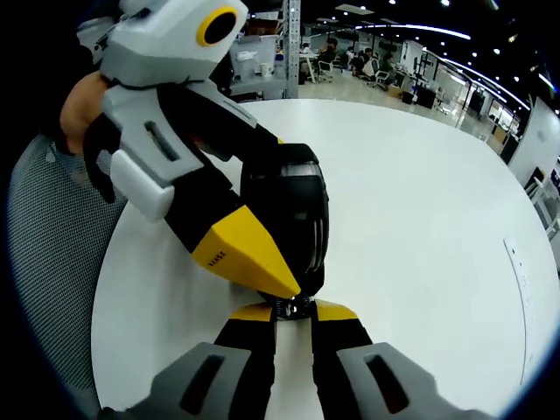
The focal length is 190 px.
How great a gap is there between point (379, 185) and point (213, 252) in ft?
0.653

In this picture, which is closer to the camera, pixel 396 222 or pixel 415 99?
pixel 396 222

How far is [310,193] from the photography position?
8.4 cm

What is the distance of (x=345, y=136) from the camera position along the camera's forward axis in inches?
10.61

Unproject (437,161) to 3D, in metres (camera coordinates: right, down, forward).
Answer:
(0.276, -0.098, 0.246)

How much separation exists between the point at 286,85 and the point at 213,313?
0.943 m

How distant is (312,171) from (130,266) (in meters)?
0.194

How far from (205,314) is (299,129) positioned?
0.928ft

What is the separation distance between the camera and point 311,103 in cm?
37.1

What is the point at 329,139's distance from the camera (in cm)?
26.2

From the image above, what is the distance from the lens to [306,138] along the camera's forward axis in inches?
10.35

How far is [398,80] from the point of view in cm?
290.3

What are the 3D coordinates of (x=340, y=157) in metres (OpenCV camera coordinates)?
(0.072, -0.076, 0.232)

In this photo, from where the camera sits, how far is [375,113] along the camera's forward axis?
1.177ft

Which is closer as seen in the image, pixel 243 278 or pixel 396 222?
pixel 243 278

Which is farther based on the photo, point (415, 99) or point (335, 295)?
point (415, 99)

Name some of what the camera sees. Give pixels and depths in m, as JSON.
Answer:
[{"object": "tape measure", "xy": [293, 206], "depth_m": 0.083}]

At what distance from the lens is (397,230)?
160mm
